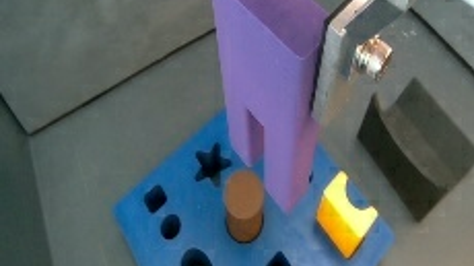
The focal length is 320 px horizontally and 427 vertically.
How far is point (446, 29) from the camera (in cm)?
54.9
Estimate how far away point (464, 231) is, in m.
0.414
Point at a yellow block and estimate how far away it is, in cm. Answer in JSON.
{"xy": [345, 225], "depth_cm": 31.9}
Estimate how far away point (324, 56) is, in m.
0.118
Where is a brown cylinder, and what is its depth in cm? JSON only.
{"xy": [244, 190], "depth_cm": 32.5}
